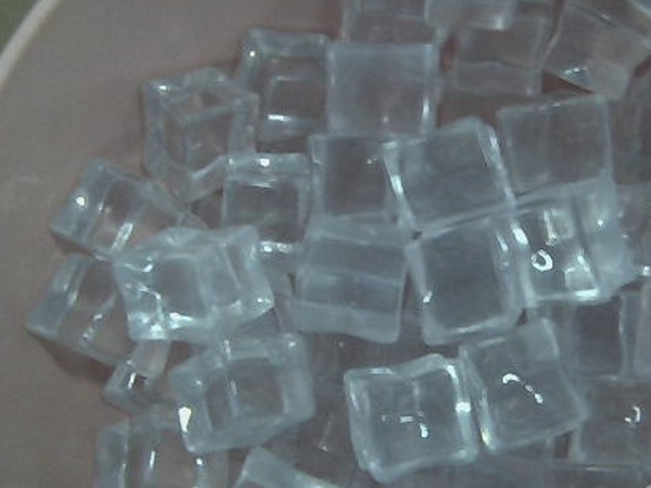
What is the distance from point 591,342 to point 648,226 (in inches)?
1.14

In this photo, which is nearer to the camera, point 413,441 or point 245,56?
point 413,441

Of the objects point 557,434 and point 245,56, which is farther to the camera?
point 245,56

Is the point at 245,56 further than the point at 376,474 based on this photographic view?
Yes

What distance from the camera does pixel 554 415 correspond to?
15.7cm

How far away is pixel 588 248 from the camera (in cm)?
15.8

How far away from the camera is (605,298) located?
0.159 m

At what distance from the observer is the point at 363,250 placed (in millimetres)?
167

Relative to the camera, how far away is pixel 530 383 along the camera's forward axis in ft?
0.518

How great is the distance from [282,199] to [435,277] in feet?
0.132

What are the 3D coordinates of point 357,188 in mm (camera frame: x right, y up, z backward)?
(7, 13, -170)

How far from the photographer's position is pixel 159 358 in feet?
0.561

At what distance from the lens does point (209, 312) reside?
6.44 inches

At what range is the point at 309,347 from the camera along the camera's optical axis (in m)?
0.168

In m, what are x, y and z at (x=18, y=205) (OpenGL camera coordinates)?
(-0.064, 0.008, -0.161)

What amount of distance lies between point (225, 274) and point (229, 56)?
56mm

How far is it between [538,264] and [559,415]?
0.033 meters

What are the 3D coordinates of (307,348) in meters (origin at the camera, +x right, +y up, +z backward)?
(-0.004, -0.024, -0.168)

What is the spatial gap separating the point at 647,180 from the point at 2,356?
0.146m

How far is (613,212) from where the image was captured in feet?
0.521
